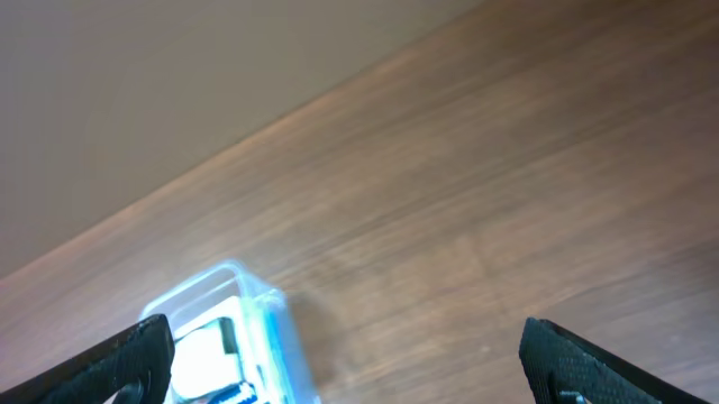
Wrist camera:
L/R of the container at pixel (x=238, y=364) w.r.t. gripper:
Left.
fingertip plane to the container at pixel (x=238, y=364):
16.5 centimetres.
